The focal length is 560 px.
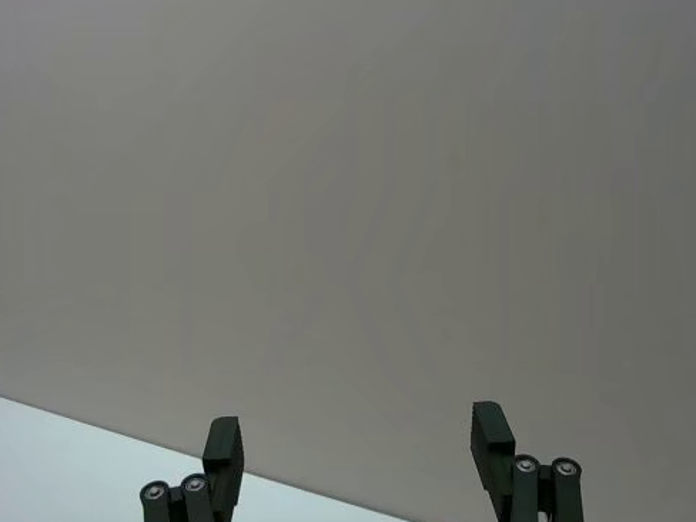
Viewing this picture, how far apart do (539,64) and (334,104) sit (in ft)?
0.428

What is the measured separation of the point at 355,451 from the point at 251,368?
0.353 feet

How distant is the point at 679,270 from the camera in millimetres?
305

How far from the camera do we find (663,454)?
333mm

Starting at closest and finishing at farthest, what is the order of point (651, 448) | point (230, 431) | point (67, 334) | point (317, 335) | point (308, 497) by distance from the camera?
1. point (230, 431)
2. point (651, 448)
3. point (317, 335)
4. point (308, 497)
5. point (67, 334)

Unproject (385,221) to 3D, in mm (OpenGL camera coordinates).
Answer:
(25, 26, -377)

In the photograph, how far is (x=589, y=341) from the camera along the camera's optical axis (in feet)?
1.105

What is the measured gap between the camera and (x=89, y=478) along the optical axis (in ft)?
1.596

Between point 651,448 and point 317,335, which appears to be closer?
point 651,448

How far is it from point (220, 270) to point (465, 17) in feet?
0.852

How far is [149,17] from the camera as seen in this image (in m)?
0.415

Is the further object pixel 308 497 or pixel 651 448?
pixel 308 497

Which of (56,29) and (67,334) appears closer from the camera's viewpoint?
(56,29)

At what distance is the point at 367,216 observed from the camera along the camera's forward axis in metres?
0.382

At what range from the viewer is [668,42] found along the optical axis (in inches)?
11.08

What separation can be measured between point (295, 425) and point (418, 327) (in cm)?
14.6

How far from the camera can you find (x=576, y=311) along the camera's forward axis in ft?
1.102

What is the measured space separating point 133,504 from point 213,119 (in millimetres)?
317

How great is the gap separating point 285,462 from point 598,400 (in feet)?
0.842

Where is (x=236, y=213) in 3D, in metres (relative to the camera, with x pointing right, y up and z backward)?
(-0.086, 0.036, -0.429)

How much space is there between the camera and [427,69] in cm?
33.9

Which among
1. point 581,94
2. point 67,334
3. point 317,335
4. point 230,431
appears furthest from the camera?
point 67,334

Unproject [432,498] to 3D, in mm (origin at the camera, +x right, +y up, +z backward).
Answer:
(63, -176, -416)
